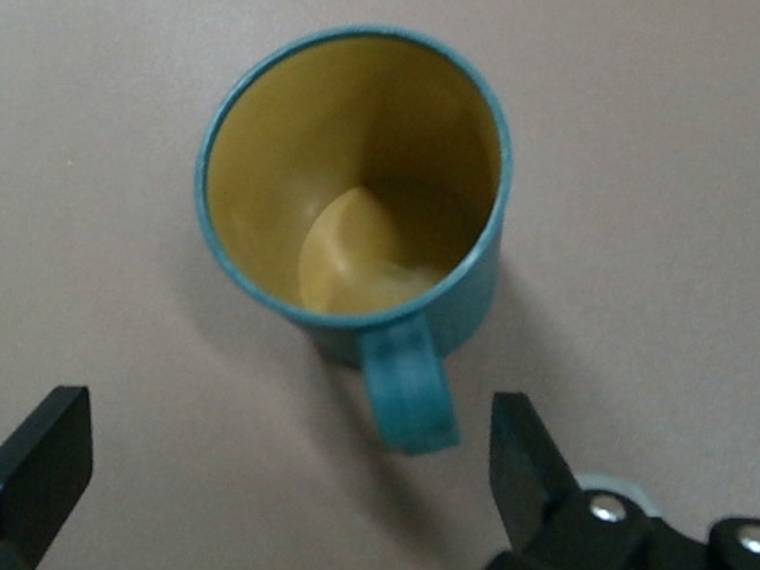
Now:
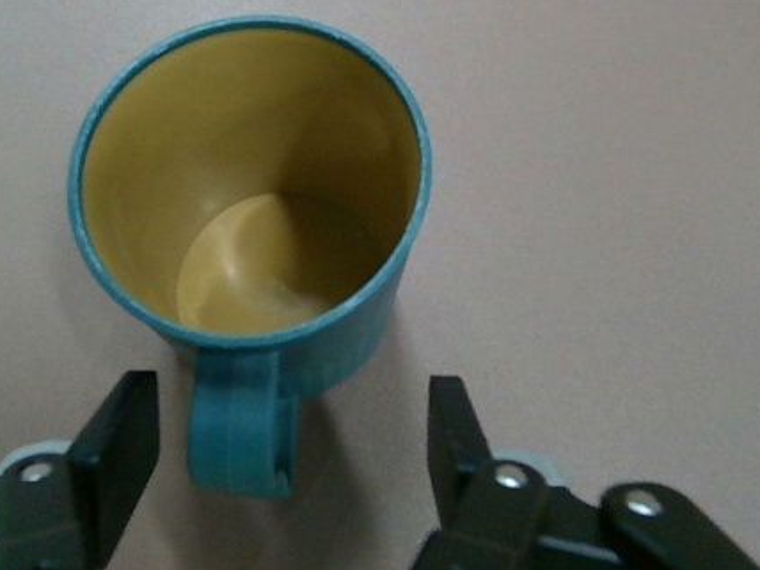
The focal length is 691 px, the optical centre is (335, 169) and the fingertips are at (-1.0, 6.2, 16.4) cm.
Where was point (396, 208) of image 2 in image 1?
[481, 168]
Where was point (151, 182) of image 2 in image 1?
[259, 204]
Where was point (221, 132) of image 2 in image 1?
[304, 143]
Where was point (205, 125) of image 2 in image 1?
[290, 141]
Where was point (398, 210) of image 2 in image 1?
[483, 169]
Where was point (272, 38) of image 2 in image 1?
[330, 49]
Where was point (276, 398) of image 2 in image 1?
[433, 355]
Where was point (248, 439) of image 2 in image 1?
[423, 394]
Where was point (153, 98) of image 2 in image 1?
[245, 130]
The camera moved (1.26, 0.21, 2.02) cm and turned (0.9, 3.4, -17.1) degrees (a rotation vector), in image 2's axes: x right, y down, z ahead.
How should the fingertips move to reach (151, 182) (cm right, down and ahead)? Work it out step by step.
Same point in image 1: (259, 204)
Lens distortion: small
Corrected for the turn = (259, 204) rotated by (-0.9, -3.4, 17.1) degrees = (209, 185)
Parallax in x = 209 - 151 = 58 px
Pixels from centre = 209 - 335 = -126 px
Depth = (focal length · move right - pixels from centre · move ahead) / parallax = (691 · 1.26 - (-126) · 2.02) / 58 = (870.66 - (-254.52)) / 58 = 1125.18 / 58 = 19.4 cm
Right of the camera = (x - centre x) · depth / focal length = (151 - 335) · 19.4 / 691 = -5.2 cm
Down from the camera = (y - centre y) · depth / focal length = (182 - 169) · 19.4 / 691 = 0.4 cm
Offset = (right, down, depth) - fingertips = (-5.2, 0.4, 19.4) - (-1.0, 6.2, 16.4) = (-4.2, -5.8, 3.0) cm
Between the fingers? no
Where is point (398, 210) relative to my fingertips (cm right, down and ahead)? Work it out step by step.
Same point in image 1: (483, 169)
Lens distortion: small
Corrected for the turn = (483, 169) rotated by (-0.9, -3.4, 17.1) degrees = (433, 217)
Parallax in x = 433 - 398 = 35 px
Pixels from centre = 433 - 335 = 98 px
Depth = (focal length · move right - pixels from centre · move ahead) / parallax = (691 · 1.26 - 98 · 2.02) / 35 = (870.66 - 197.96) / 35 = 672.7 / 35 = 19.2 cm
Right of the camera = (x - centre x) · depth / focal length = (398 - 335) · 19.2 / 691 = 1.8 cm
Down from the camera = (y - centre y) · depth / focal length = (210 - 169) · 19.2 / 691 = 1.1 cm
Offset = (right, down, depth) - fingertips = (1.8, 1.1, 19.2) - (-1.0, 6.2, 16.4) = (2.8, -5.1, 2.8) cm
Between the fingers? no
